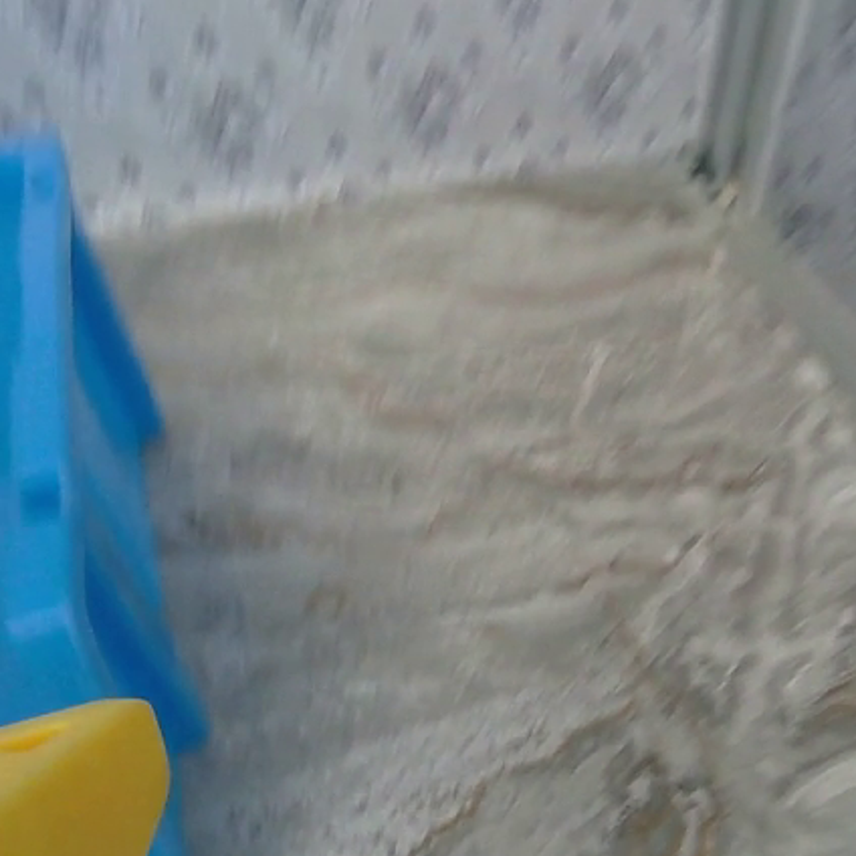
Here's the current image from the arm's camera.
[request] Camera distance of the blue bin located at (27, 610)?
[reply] 14.1cm
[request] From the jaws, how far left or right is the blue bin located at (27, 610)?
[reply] 9.4cm to the left
